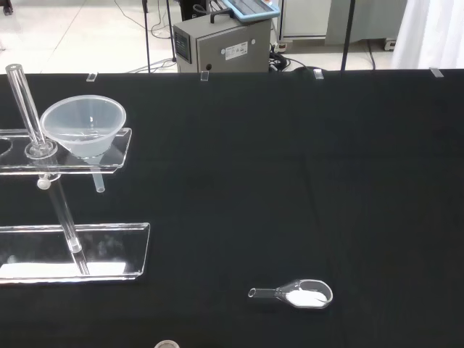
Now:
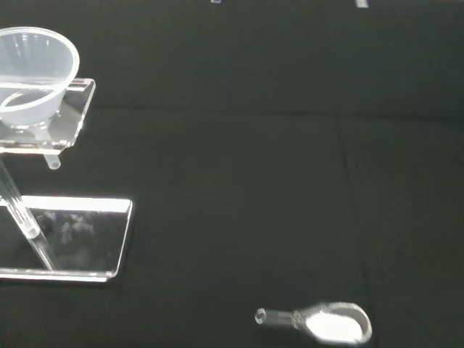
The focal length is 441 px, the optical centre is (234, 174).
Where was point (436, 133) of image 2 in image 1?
[375, 165]
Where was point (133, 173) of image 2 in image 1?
[148, 205]
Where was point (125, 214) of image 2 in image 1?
[145, 233]
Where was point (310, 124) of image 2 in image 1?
[281, 163]
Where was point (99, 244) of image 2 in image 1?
[127, 254]
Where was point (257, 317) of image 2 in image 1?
[249, 293]
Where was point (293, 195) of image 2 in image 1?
[271, 213]
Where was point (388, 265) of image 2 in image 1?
[344, 256]
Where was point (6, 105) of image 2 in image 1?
[78, 144]
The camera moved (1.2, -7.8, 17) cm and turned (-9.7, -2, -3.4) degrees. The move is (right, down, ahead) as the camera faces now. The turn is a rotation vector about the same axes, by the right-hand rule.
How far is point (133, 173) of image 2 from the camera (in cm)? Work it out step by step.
In image 1: (148, 205)
Lens distortion: small
Without the rotation = (148, 205) rotated by (9.7, 2, 3.4) degrees = (164, 126)
Parallax in y = 126 - 173 = -47 px
Pixels from centre = 126 - 174 = -48 px
Depth = (focal length * move down - pixels from centre * move ahead) / parallax = (441 * (-7.8) - (-48) * 17) / (-47) = (-3439.8 - (-816)) / (-47) = -2623.8 / (-47) = 55.8 cm
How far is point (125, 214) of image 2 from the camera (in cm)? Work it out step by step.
In image 1: (145, 233)
Lens distortion: small
Without the rotation = (145, 233) rotated by (9.7, 2, 3.4) degrees = (160, 153)
Parallax in y = 153 - 214 = -61 px
Pixels from centre = 153 - 174 = -21 px
Depth = (focal length * move down - pixels from centre * move ahead) / parallax = (441 * (-7.8) - (-21) * 17) / (-61) = (-3439.8 - (-357)) / (-61) = -3082.8 / (-61) = 50.5 cm
